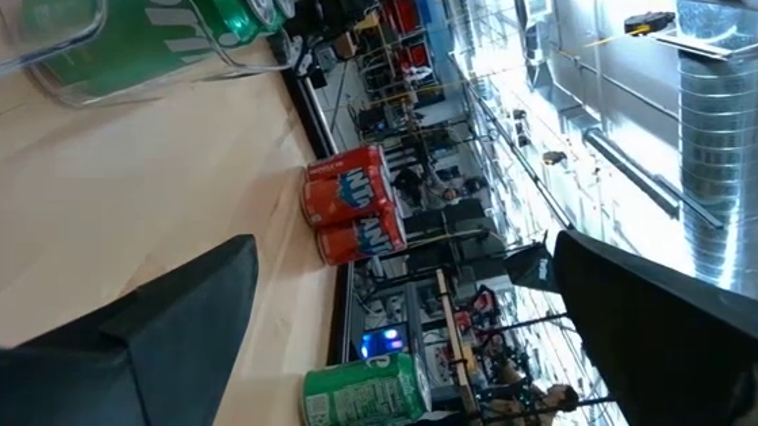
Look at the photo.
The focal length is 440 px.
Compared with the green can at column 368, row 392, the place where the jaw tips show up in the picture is higher.
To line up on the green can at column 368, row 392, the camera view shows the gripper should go down.
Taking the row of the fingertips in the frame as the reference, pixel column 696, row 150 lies above it.
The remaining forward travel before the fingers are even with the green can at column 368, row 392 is 23.8 centimeters.
